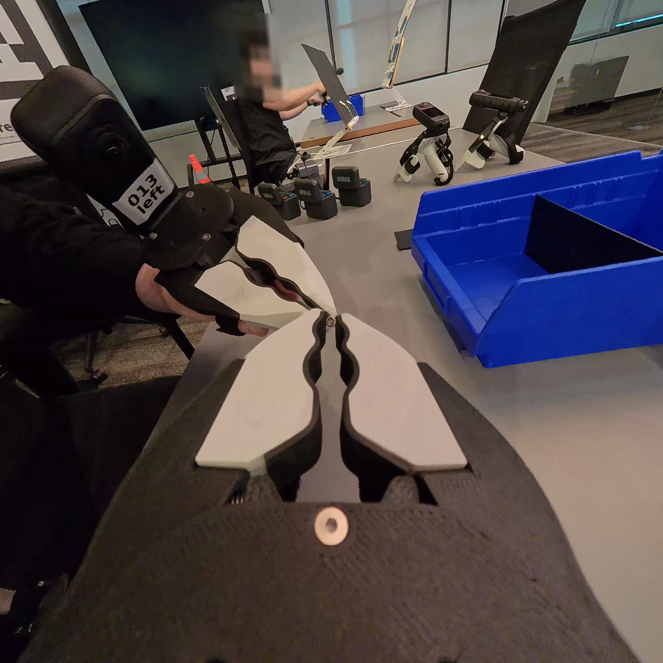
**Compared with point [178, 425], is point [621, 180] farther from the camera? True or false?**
True

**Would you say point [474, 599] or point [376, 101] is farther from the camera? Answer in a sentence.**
Ranking point [474, 599] and point [376, 101] by depth, the farther comes out as point [376, 101].

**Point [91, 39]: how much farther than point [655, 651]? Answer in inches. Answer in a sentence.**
Point [91, 39] sits deeper in the scene than point [655, 651], by 126.5 in.

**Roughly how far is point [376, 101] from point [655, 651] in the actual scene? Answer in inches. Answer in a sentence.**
A straight line from point [376, 101] to point [655, 651] would be 207.8 in long.

